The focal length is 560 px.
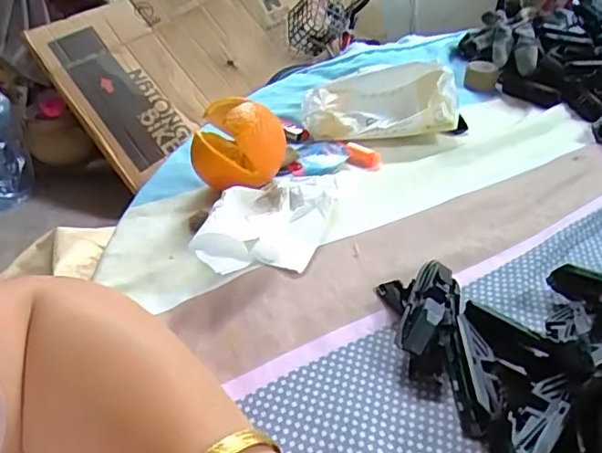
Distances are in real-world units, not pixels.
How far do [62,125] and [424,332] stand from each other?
2288 millimetres

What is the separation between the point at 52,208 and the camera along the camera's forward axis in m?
2.212

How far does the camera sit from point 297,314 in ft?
1.136

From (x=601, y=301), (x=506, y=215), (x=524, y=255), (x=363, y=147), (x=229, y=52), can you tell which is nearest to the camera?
(x=601, y=301)

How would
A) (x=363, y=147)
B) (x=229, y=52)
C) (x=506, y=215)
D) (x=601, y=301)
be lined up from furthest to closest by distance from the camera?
(x=229, y=52)
(x=363, y=147)
(x=506, y=215)
(x=601, y=301)

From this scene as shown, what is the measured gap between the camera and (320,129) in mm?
561

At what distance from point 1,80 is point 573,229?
2.612 meters

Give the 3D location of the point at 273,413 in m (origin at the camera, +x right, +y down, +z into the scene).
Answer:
(-0.014, 0.097, 0.291)

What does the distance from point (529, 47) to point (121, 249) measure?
20.40 inches

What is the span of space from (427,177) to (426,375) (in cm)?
22.6

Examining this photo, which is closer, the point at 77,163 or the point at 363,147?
the point at 363,147

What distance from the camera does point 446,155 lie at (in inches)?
20.31

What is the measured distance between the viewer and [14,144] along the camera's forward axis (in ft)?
7.116

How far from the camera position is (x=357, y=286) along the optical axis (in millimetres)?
372

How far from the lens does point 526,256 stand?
39.5 centimetres

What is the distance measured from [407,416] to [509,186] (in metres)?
0.259

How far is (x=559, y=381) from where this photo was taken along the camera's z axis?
0.272 m

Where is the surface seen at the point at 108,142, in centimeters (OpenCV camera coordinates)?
(-71.7, -31.2, 208.9)

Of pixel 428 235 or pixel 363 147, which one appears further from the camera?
pixel 363 147

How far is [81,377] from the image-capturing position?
241mm

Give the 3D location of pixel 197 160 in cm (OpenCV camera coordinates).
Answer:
(-8.7, -5.6, 47.2)

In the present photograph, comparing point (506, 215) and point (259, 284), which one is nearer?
point (259, 284)

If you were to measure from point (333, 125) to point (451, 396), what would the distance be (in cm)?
32.2
